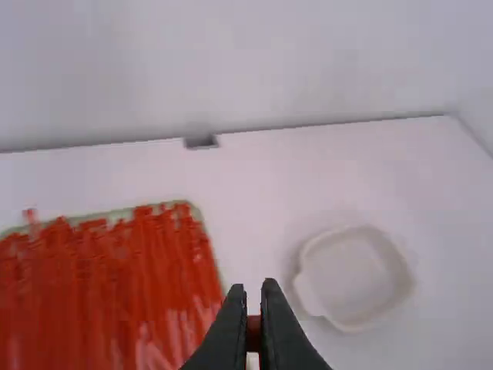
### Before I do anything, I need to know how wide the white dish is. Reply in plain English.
14.5 cm wide.

